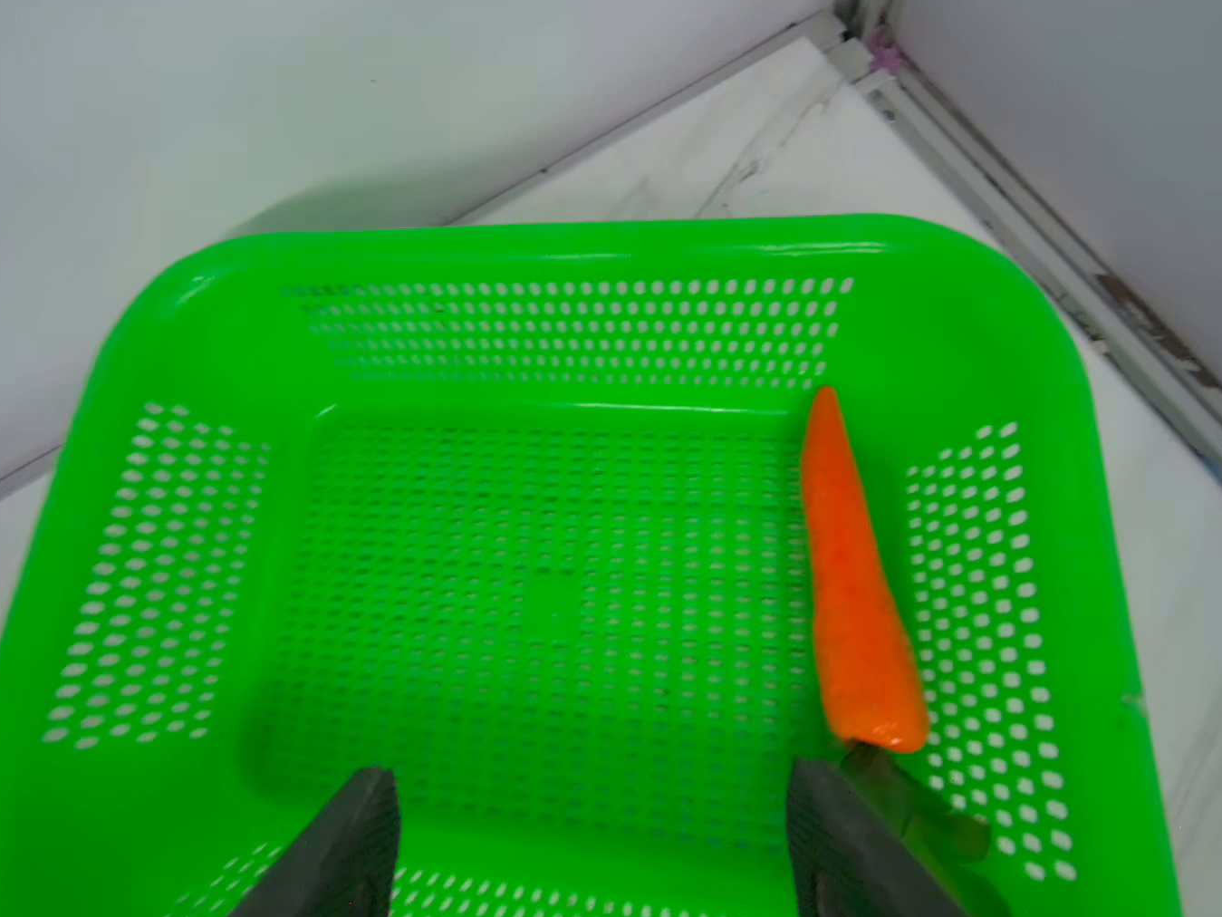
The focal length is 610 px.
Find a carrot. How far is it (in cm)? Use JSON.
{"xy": [870, 680], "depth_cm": 23.4}
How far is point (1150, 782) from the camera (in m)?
0.160
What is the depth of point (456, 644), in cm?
29.4
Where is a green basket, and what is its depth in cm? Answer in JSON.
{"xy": [423, 537], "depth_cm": 31.2}
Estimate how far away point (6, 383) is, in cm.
33.6
